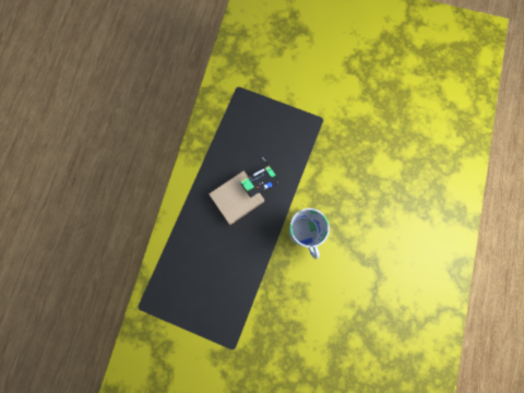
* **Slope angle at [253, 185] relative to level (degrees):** 24°
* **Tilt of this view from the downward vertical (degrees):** 12°
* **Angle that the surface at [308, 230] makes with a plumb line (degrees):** 90°
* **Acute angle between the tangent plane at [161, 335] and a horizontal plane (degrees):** 0°
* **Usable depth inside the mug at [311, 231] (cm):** 9 cm
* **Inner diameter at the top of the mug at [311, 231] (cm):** 8 cm
